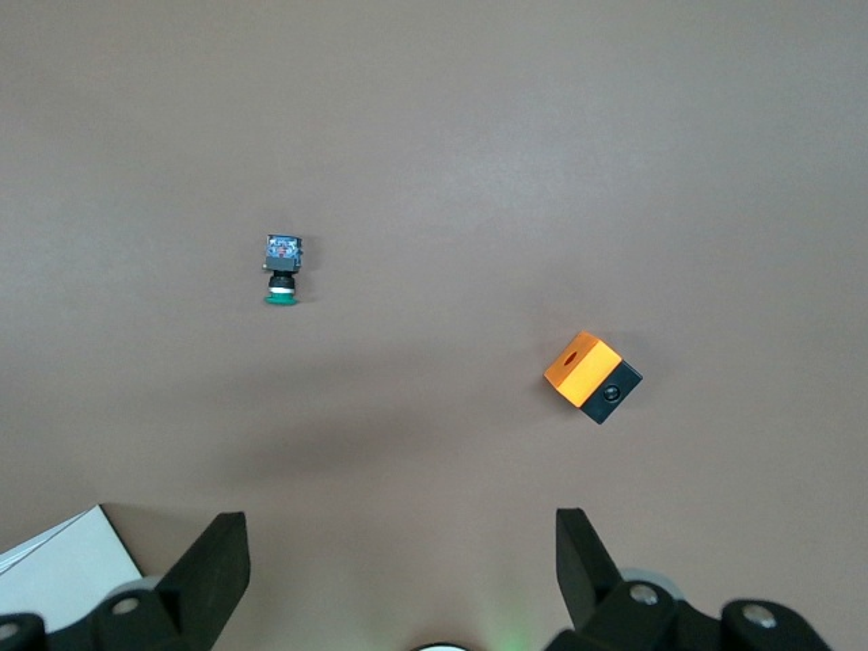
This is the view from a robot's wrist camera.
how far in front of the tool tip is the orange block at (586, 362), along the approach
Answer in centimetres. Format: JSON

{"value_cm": 40.1}

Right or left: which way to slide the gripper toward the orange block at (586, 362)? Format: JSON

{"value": "right"}

